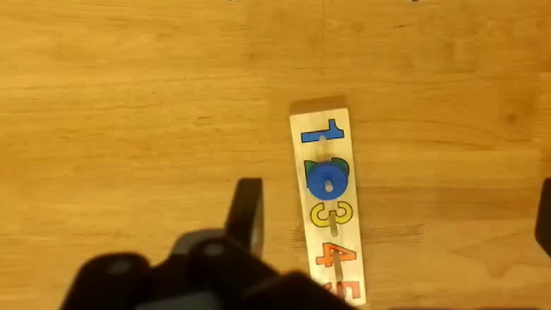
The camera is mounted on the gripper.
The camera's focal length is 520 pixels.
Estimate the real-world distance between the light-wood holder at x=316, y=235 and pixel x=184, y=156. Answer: Around 14.9 cm.
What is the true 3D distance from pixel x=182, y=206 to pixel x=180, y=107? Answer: Around 9.9 cm.
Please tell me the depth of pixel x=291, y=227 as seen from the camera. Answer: Around 51.5 cm.
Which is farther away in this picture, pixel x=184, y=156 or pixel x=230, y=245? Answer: Pixel x=184, y=156.
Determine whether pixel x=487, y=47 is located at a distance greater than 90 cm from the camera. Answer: No.
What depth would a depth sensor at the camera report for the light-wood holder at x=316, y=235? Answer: Around 51.2 cm.
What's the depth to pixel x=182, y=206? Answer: Around 50.8 cm.
